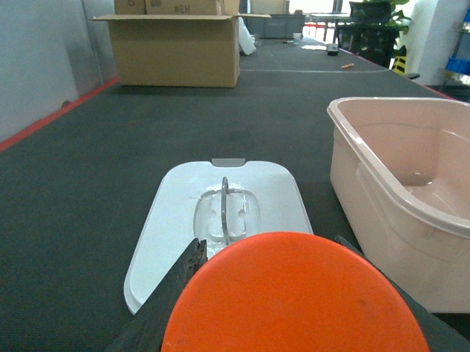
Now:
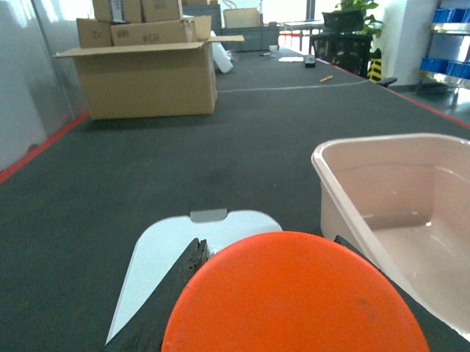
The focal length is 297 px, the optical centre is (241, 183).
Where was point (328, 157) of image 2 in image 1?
[344, 110]
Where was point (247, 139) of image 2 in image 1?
[266, 110]
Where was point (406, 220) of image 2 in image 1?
[410, 179]
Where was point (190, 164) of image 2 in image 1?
[212, 125]
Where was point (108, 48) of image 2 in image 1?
[141, 15]
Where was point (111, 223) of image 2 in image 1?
[140, 164]
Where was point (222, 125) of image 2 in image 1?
[243, 97]
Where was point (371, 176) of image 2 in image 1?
[381, 133]
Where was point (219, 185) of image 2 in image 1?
[239, 143]
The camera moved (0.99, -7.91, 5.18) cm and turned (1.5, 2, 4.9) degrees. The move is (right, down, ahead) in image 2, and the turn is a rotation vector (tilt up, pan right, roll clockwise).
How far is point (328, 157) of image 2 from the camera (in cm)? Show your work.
Same point in image 1: (344, 110)
Lens distortion: small
Corrected for the turn = (344, 110) rotated by (-1.5, -2, -4.9) degrees = (326, 111)
Shift in y = 111 - 157 = -46 px
Pixels from centre = 111 - 183 = -72 px
Depth = (focal length * move down - pixels from centre * move ahead) / shift = (297 * (-7.91) - (-72) * 5.18) / (-46) = (-2349.27 - (-372.96)) / (-46) = -1976.31 / (-46) = 43.0 cm
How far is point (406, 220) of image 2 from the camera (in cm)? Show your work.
Same point in image 1: (410, 179)
Lens distortion: small
Corrected for the turn = (410, 179) rotated by (-1.5, -2, -4.9) degrees = (396, 173)
Shift in y = 173 - 220 = -47 px
Pixels from centre = 173 - 183 = -10 px
Depth = (focal length * move down - pixels from centre * move ahead) / shift = (297 * (-7.91) - (-10) * 5.18) / (-47) = (-2349.27 - (-51.8)) / (-47) = -2297.47 / (-47) = 48.9 cm
